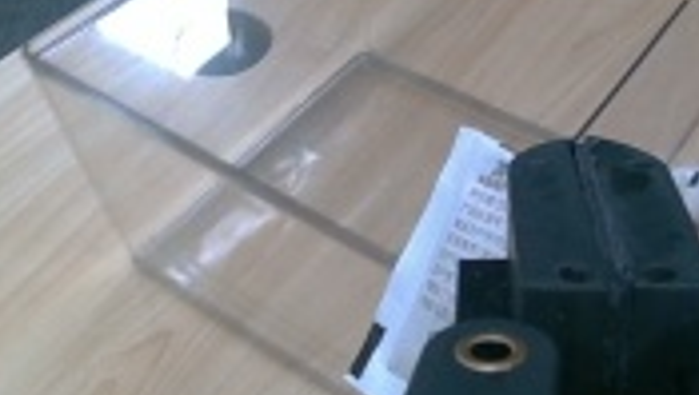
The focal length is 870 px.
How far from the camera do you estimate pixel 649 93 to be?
0.826ft

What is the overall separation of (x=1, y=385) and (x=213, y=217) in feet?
0.40

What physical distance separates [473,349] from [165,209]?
231 millimetres

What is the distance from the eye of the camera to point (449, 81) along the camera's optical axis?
40.7 centimetres

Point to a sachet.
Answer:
(445, 257)

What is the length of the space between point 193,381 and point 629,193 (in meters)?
0.26

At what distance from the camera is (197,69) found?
0.35 meters

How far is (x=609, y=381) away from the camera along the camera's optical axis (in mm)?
79

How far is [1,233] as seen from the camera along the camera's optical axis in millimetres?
382

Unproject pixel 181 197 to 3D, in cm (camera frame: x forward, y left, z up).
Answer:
(27.7, 5.0, 0.0)

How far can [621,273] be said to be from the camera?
80 mm

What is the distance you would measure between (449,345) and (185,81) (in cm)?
29.1

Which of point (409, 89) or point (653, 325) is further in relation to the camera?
point (409, 89)

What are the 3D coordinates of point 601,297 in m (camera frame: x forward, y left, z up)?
(0.078, -0.023, -0.009)

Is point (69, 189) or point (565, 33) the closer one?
point (565, 33)

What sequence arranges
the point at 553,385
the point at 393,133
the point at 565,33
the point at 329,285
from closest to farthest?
the point at 553,385 < the point at 329,285 < the point at 565,33 < the point at 393,133

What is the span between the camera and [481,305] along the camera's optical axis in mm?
91

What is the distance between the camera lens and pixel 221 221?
0.882 ft
